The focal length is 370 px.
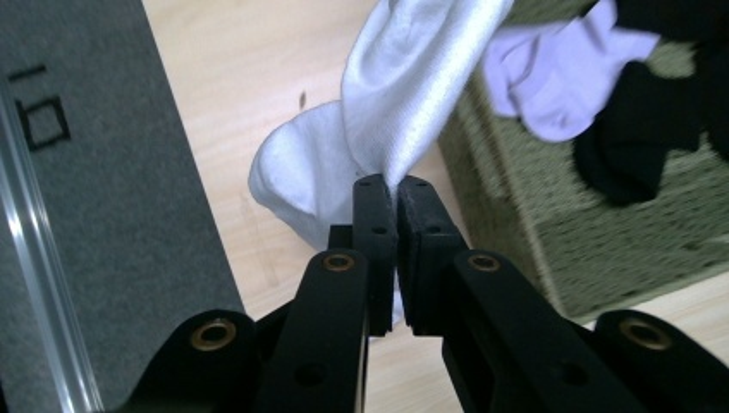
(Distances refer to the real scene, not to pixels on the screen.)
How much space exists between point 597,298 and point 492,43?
22.4 cm

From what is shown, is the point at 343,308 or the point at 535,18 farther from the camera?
the point at 535,18

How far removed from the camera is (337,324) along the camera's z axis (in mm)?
60

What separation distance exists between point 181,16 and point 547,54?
33.4 cm

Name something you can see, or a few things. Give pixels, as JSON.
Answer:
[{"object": "white sock", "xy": [413, 104]}]

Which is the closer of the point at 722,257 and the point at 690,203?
the point at 722,257

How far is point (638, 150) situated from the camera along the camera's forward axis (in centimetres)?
32.8

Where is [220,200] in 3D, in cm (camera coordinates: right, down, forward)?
(-13.1, -0.6, 34.1)

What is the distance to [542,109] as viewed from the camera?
33.3 centimetres

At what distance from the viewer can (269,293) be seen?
0.338 m

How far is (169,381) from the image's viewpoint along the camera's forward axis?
0.169ft

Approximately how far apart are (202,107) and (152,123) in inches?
29.56

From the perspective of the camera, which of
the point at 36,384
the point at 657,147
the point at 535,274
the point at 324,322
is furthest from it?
the point at 36,384

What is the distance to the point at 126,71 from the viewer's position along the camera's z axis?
969 millimetres

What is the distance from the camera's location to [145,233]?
95.5 centimetres

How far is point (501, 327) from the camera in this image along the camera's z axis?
0.192ft

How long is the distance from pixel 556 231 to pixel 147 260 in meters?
0.964

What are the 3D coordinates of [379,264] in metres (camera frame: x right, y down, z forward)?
(0.003, 0.013, 0.086)
